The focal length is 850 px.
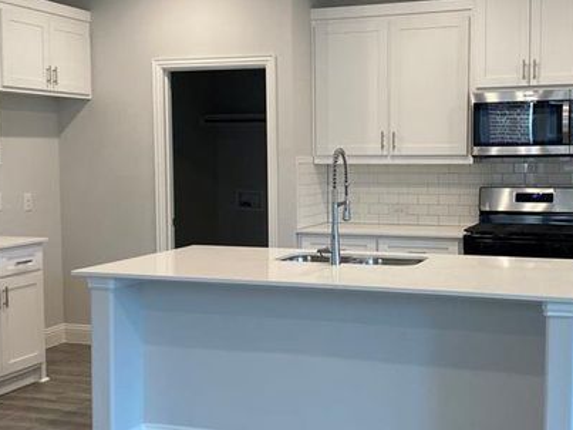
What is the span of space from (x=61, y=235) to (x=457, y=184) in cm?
299

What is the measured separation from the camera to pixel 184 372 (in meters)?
4.09

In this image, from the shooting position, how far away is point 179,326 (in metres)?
4.08

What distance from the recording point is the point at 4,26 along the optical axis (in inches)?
218

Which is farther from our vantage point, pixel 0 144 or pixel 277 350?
pixel 0 144

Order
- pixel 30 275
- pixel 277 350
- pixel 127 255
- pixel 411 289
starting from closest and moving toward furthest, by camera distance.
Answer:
pixel 411 289, pixel 277 350, pixel 30 275, pixel 127 255

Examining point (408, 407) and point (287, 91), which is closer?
point (408, 407)

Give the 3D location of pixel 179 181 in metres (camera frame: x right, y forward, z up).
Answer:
(-0.94, 7.60, 0.30)

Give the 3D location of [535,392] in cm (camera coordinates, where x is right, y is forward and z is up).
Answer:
(101, 339, -72)

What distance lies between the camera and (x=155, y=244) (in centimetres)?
624

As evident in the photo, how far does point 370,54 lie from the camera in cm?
587

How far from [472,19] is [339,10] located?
966 millimetres

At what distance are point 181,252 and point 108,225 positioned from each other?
205cm

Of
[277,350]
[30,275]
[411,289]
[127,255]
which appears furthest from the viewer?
[127,255]

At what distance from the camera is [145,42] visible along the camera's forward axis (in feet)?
20.2

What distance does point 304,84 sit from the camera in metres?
5.95

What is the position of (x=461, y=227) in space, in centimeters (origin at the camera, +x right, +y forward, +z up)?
(123, 592, -9)

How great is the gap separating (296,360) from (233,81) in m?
4.74

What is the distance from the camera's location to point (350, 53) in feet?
19.4

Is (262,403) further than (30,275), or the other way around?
(30,275)

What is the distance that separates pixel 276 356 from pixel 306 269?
1.42 feet

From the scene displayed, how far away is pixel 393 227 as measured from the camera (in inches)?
235

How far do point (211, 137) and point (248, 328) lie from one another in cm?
449
